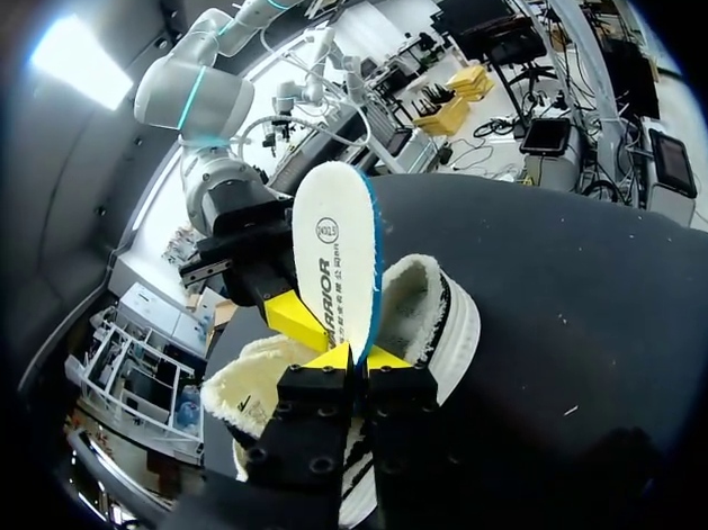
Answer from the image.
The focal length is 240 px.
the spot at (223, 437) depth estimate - 0.3 m
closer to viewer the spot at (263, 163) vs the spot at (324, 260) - the spot at (324, 260)
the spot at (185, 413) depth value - 1.9 m
